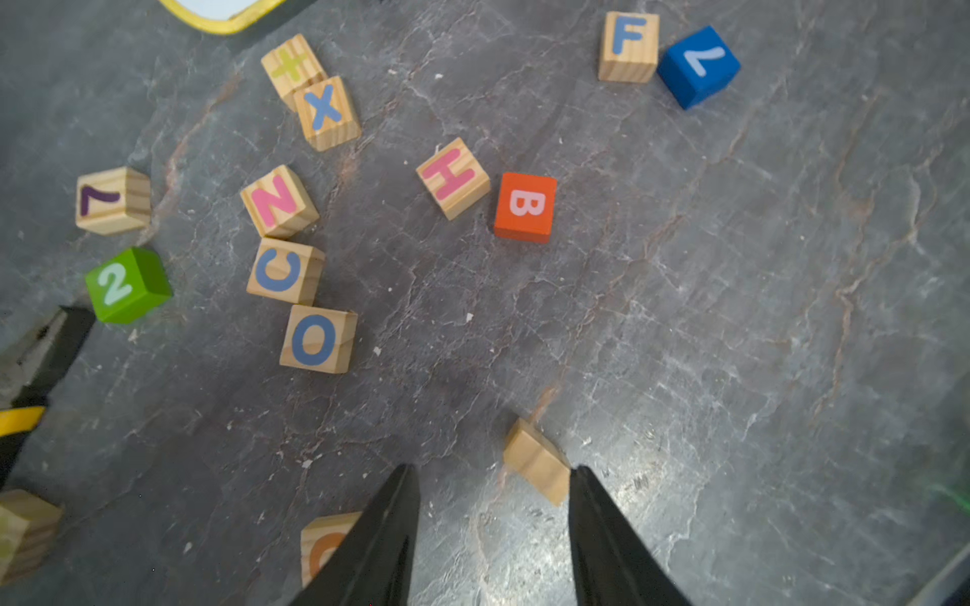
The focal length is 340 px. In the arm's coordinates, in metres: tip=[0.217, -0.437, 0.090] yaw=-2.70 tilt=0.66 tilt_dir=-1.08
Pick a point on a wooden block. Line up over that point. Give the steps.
Wooden block: at (112, 207)
Where the gripper would land: (495, 431)
Gap right in the image ≈ -0.216 m
Gap up in the image ≈ 0.116 m
Image right, in the arm's axes = (cos(yaw), sin(yaw)) = (cos(-2.70), sin(-2.70)) = (-0.904, -0.427)
Image up, in the arm's axes = (-sin(yaw), cos(yaw)) = (0.427, -0.904)
Move = gap right × image right + gap up × image up = -0.216 × (-0.904, -0.427) + 0.116 × (0.427, -0.904) = (0.245, -0.013) m
Goal = tip + move = (0.217, -0.437) + (0.245, -0.013) = (0.462, -0.450) m
Length of the move = √(0.245² + (-0.013)²) = 0.245 m
Lined up to begin with (within 0.02 m)? 0.245 ≥ 0.02, so no
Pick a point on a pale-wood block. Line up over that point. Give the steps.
Pale-wood block: at (278, 200)
Where the gripper would land: (495, 431)
Gap right in the image ≈ -0.118 m
Gap up in the image ≈ 0.115 m
Image right, in the arm's axes = (cos(yaw), sin(yaw)) = (cos(-2.70), sin(-2.70)) = (-0.904, -0.427)
Image up, in the arm's axes = (-sin(yaw), cos(yaw)) = (0.427, -0.904)
Move = gap right × image right + gap up × image up = -0.118 × (-0.904, -0.427) + 0.115 × (0.427, -0.904) = (0.156, -0.054) m
Goal = tip + move = (0.217, -0.437) + (0.156, -0.054) = (0.373, -0.491) m
Length of the move = √(0.156² + (-0.054)²) = 0.165 m
Lined up to begin with (within 0.02 m)? 0.165 ≥ 0.02, so no
